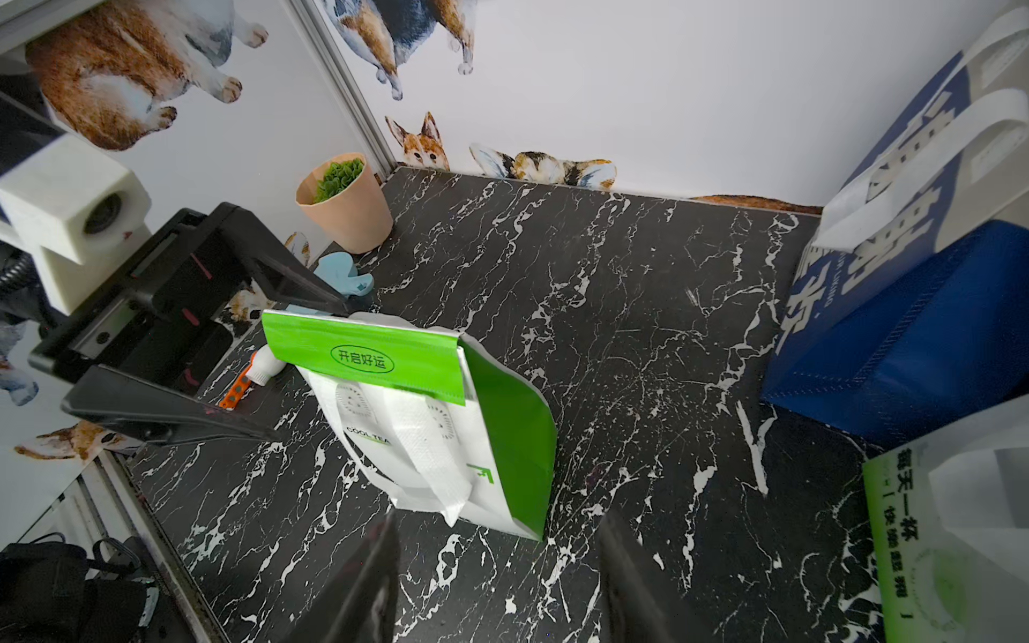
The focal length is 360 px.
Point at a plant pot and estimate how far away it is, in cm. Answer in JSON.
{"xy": [355, 219], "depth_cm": 60.1}
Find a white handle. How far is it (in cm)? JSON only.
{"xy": [834, 235], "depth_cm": 25.8}
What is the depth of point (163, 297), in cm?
18.0
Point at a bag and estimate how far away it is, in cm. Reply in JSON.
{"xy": [448, 423], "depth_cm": 18.1}
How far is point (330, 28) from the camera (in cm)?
66.0
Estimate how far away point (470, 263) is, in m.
0.565
